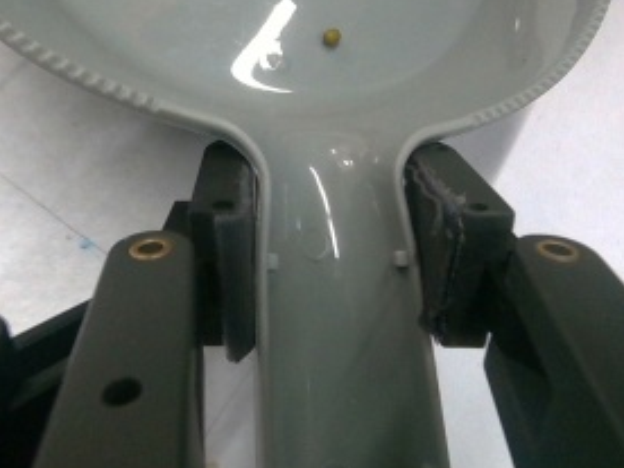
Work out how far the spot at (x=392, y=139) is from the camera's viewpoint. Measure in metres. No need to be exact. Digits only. 0.10
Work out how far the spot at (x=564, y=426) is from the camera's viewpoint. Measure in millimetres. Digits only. 58
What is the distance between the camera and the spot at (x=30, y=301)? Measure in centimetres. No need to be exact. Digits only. 11
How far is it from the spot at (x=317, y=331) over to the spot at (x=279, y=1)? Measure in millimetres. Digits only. 89
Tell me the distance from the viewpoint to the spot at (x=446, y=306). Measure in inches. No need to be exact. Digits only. 3
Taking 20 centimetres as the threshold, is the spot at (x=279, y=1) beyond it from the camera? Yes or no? no
